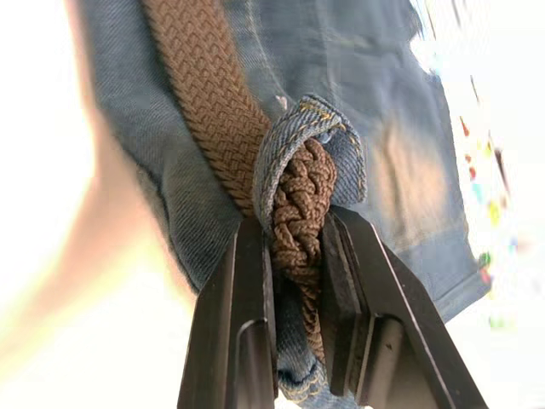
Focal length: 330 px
Input: How far does the belt at [298, 212] lie from the point of view of this shot? Use cm. Answer in JSON.
Output: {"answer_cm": 7.5}
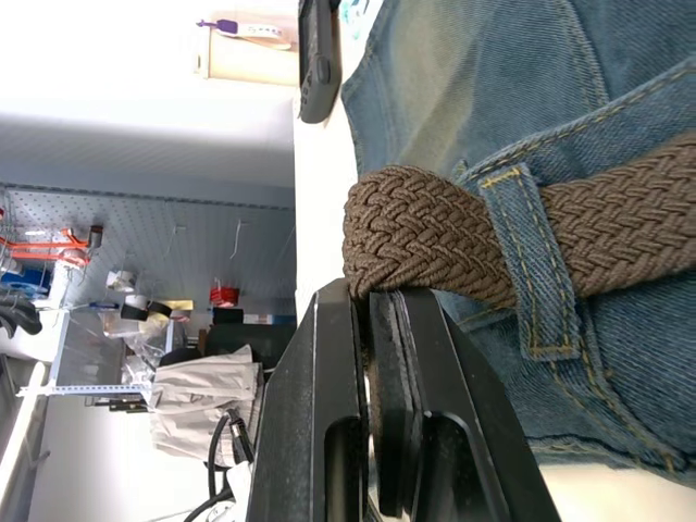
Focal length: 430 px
Input: How far does the braided belt at [457, 233] lie from the point of view of this shot? Use cm. Answer in JSON.
Output: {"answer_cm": 9.1}
